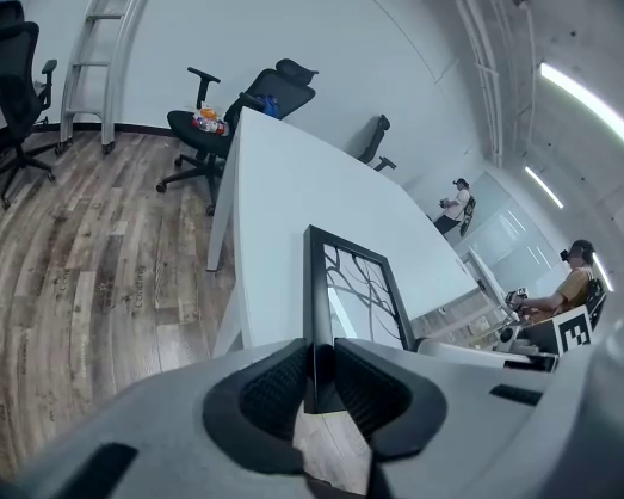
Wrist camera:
Say how far the point at column 436, row 130 is from the point at column 459, row 137. Answer in mm. A rough figure will do. Number only.
846
Need the closer of the point at column 195, row 290 and the point at column 436, row 130 to the camera.
point at column 195, row 290
Order the point at column 350, row 375 and the point at column 459, row 137 by distance to the camera: which is closest?
point at column 350, row 375
Can you see whether the point at column 320, row 278 or the point at column 444, row 241 is farther from the camera?
point at column 444, row 241
Quick one: depth of the point at column 227, row 263? Answer in mm. A rough figure will do. Number only.
949
